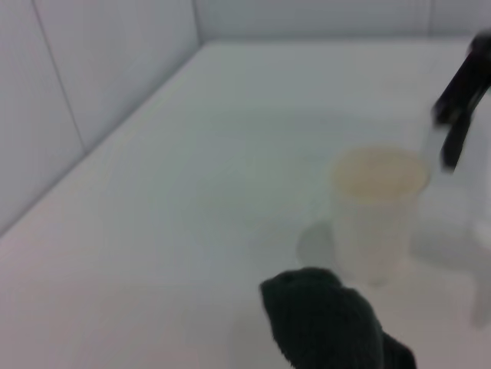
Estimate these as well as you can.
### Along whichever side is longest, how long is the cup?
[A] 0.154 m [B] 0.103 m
B

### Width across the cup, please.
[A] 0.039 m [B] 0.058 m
B

